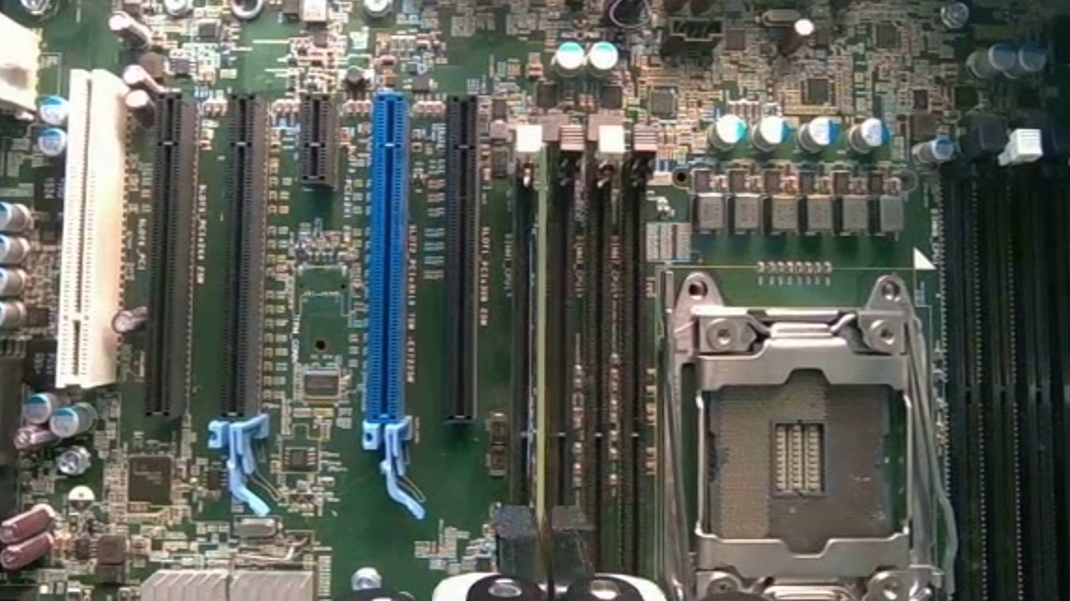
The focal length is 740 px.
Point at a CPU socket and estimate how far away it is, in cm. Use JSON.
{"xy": [797, 442], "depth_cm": 20.7}
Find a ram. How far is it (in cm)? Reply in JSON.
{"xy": [543, 330], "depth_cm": 20.7}
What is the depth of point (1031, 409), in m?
0.207
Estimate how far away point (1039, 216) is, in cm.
21.2
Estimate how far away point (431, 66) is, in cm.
21.5
